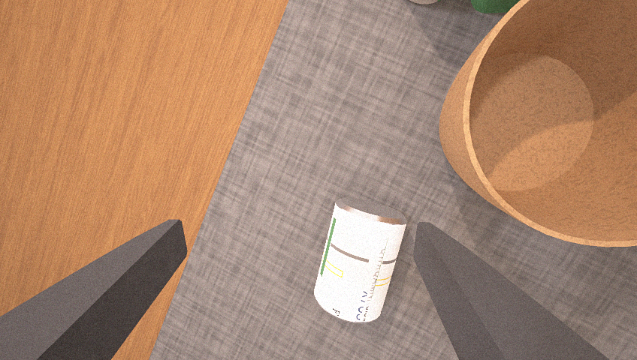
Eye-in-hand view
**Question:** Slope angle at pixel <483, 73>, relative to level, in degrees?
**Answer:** 0 deg.

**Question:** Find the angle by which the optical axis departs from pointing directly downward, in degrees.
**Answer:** 12 deg.

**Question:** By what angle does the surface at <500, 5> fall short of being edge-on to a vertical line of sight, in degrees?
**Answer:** 0 deg.

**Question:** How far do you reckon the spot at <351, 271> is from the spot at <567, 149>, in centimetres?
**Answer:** 24.6 centimeters.

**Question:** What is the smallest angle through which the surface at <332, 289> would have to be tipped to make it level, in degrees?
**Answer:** 29 deg.

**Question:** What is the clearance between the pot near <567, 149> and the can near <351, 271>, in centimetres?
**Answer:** 6.4 centimeters.

